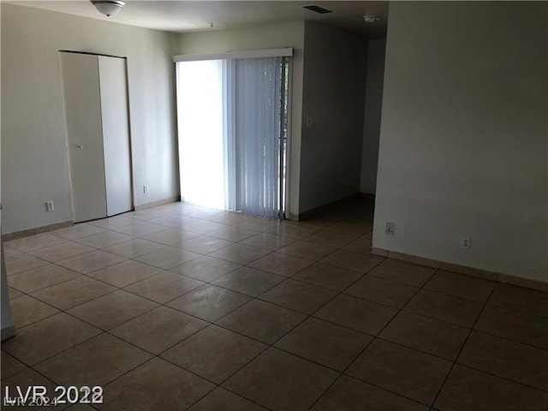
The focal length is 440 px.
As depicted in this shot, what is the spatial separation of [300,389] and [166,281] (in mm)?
1748

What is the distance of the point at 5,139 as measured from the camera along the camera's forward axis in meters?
4.44

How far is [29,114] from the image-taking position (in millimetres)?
4613

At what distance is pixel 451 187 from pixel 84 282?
10.7 ft

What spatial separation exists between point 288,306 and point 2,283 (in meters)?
1.89

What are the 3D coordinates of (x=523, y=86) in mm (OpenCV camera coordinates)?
(1963, -939, 3434)

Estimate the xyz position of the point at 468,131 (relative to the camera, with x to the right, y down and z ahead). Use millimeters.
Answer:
(1656, -630, 3713)

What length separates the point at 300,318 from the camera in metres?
3.08

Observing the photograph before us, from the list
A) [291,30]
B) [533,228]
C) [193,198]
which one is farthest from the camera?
[193,198]

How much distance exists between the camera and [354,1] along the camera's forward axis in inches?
159

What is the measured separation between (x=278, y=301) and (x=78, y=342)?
140 centimetres

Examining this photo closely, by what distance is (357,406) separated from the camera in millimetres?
2193

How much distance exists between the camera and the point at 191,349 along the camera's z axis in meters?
2.67

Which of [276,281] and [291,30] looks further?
[291,30]

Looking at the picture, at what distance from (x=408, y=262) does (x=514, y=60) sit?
76.8 inches

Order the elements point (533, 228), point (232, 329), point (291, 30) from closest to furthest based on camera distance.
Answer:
point (232, 329) < point (533, 228) < point (291, 30)

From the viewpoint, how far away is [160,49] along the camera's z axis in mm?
5980

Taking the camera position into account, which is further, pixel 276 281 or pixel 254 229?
pixel 254 229

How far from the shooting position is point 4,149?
444cm

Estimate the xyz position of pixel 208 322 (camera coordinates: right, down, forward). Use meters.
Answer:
(-0.45, 0.80, 3.01)

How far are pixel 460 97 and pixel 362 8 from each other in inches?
56.3

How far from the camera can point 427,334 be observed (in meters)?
2.89

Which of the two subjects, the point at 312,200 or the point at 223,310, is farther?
the point at 312,200
